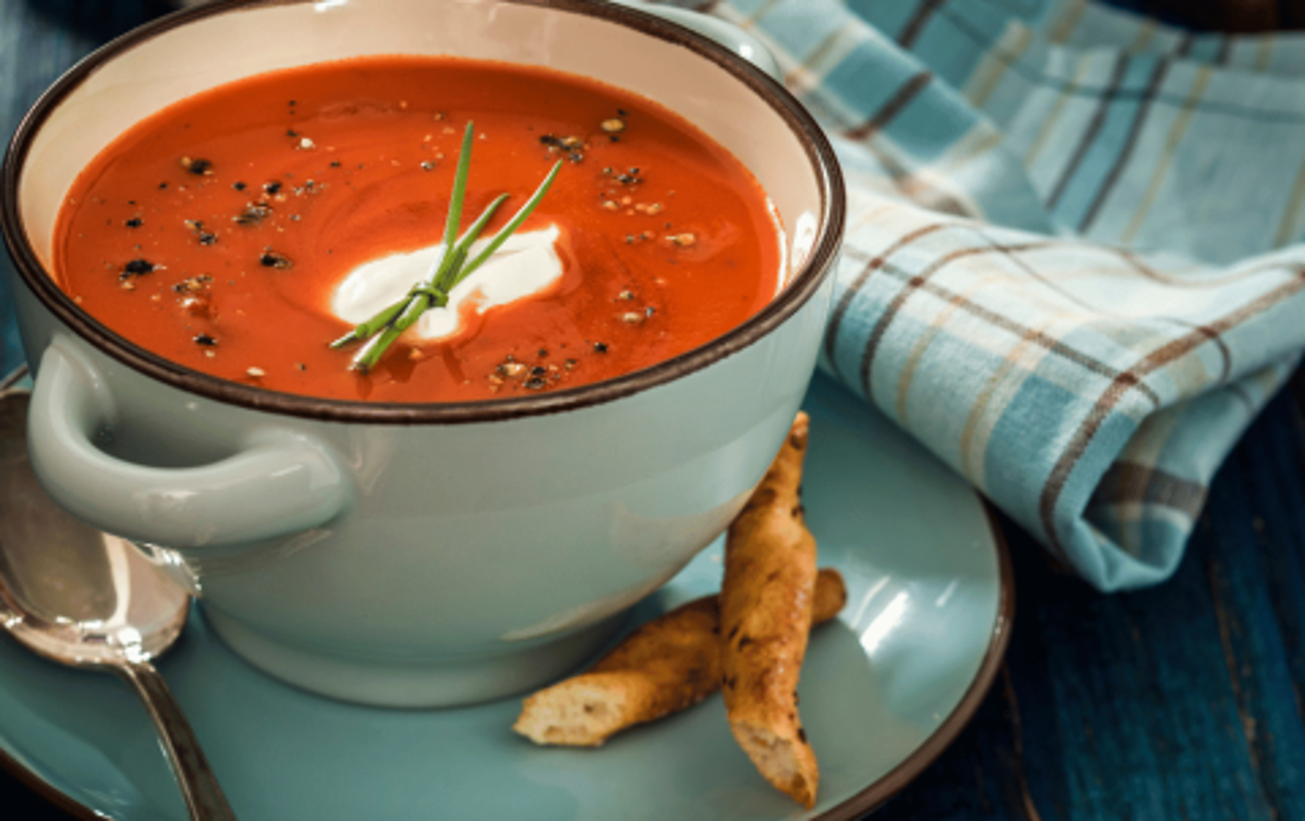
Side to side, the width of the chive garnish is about 0.5 cm.
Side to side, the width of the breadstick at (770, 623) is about 1.3 cm.
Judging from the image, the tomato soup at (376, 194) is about 11.6 cm long.
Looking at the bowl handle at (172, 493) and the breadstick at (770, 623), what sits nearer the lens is the bowl handle.
